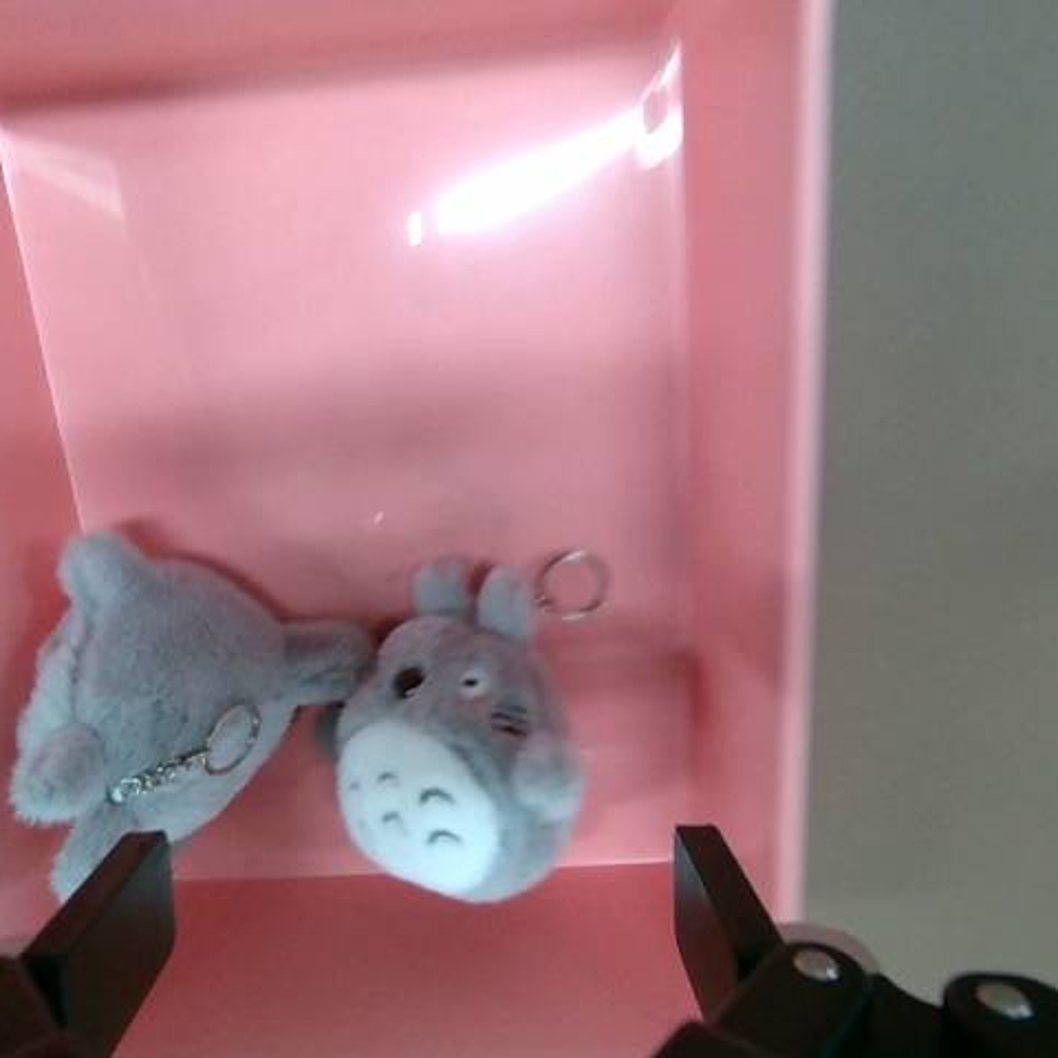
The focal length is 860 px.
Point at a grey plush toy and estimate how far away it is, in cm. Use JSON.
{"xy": [452, 743], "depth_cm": 26.4}
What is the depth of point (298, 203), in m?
0.275
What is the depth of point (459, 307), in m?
0.282
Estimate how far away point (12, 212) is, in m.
0.282
